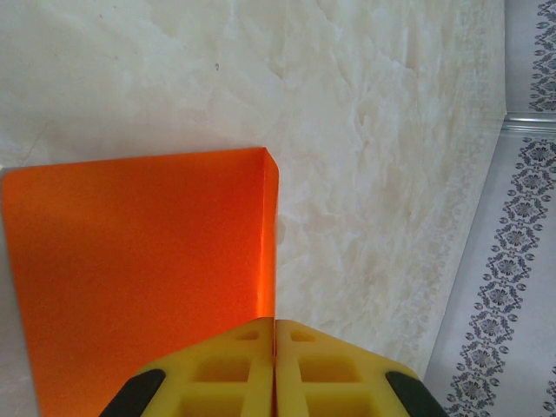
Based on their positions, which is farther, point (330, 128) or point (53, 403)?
point (330, 128)

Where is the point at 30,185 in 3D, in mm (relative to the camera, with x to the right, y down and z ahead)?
(-62, -7, 86)

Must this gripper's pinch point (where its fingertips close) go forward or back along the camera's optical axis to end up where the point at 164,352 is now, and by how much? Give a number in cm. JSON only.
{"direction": "forward", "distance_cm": 2.0}

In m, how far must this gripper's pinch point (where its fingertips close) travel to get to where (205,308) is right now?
0.032

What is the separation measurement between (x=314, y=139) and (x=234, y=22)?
7.4 centimetres

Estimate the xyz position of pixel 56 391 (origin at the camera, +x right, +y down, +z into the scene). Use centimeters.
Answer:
(-6.5, 5.4, 10.1)

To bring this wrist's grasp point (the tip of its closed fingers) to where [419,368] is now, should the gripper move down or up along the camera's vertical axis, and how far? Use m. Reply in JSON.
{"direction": "down", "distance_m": 0.224}

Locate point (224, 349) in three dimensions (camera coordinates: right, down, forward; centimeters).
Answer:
(-1.0, 2.9, 7.3)

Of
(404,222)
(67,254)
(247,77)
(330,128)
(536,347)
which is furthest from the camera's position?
(536,347)

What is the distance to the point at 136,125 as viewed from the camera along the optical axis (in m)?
0.107

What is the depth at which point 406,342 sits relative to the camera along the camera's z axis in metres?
0.444

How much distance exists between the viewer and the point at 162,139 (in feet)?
0.375

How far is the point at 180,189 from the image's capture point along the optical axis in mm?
107

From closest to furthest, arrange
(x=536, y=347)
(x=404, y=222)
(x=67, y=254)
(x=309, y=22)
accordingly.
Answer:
(x=67, y=254), (x=309, y=22), (x=404, y=222), (x=536, y=347)

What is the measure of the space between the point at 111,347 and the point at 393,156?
237 millimetres

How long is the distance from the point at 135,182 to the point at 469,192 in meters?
0.589

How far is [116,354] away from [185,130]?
0.077 m

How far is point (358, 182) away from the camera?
23.4 cm

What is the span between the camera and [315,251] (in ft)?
0.686

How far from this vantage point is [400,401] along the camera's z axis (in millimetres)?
55

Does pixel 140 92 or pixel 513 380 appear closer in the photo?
pixel 140 92

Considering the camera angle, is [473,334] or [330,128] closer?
[330,128]

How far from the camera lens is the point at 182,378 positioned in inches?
2.44

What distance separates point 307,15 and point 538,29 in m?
0.546

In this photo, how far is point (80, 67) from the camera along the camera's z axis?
0.091 m

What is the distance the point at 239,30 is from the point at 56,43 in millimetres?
65

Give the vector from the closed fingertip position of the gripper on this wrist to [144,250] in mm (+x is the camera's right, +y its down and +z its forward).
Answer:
(-40, -22, 12)
